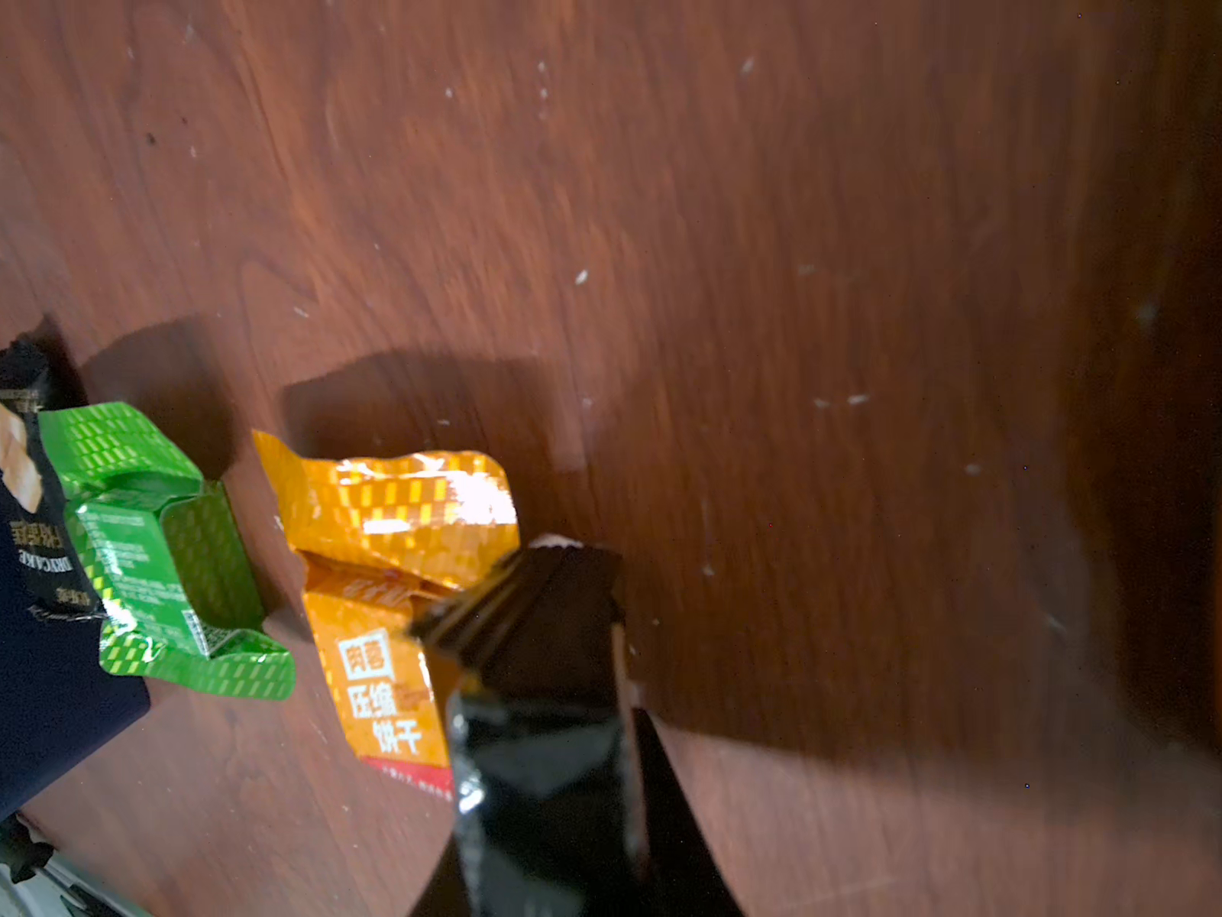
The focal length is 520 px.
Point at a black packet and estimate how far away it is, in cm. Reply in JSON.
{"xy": [14, 390], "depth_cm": 14.1}
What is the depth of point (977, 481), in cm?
6.1
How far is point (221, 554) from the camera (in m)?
0.132
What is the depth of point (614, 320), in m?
0.074
